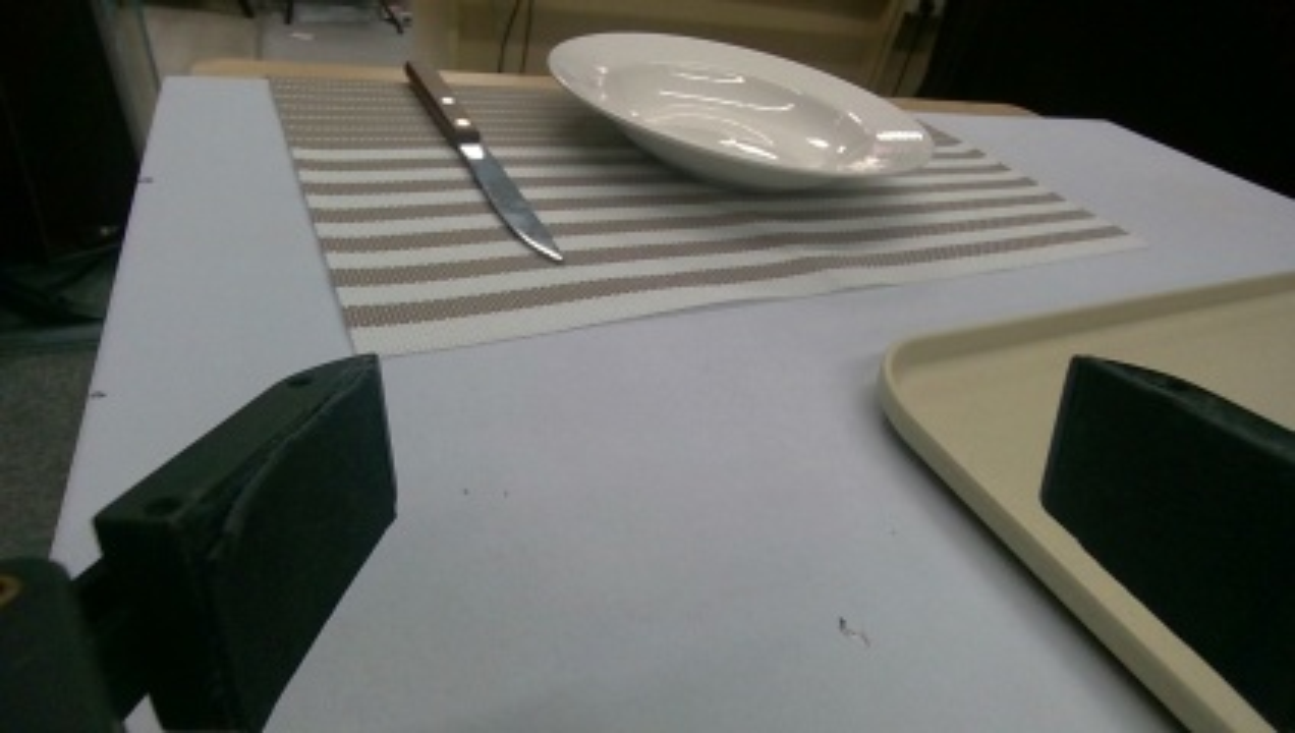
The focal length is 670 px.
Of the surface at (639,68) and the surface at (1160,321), the surface at (639,68) is higher.
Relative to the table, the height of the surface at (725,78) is 1.0 inches.
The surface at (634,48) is 1.3 inches above the table.
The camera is 5.2 inches above the table.
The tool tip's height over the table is 2.5 inches.
